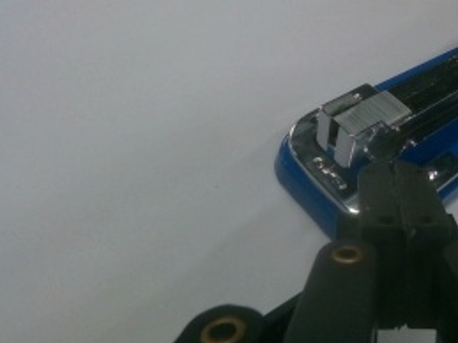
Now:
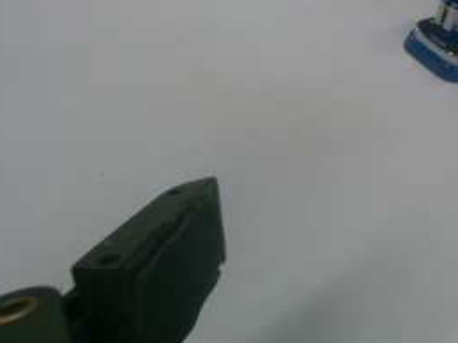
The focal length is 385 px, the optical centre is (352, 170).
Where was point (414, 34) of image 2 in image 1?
[289, 147]
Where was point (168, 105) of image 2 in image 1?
out of view
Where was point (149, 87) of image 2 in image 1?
out of view
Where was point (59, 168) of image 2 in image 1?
out of view
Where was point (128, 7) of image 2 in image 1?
out of view
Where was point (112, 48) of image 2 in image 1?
out of view
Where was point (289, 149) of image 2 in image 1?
out of view
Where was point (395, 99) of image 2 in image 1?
hidden
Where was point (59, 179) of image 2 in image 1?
out of view
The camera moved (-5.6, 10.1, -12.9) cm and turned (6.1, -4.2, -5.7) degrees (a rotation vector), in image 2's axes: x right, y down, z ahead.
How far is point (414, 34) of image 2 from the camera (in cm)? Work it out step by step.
Same point in image 1: (289, 147)
Lens distortion: small
With the camera's turn undone = (289, 147) rotated by (-6.1, 4.2, 5.7) degrees = (318, 183)
Parallax in y = 183 − 34 = 149 px
Pixels from centre = 183 − 170 = 13 px
Depth = (focal length × move down − pixels from centre × move ahead) ÷ parallax = (385 × 10.1 − 13 × (-12.9)) ÷ 149 = (3888.5 − (-167.7)) ÷ 149 = 4056.2 ÷ 149 = 27.2 cm
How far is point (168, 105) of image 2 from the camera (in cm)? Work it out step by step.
Same point in image 1: out of view, so can't triangulate
Depth ≈ 20.8 cm
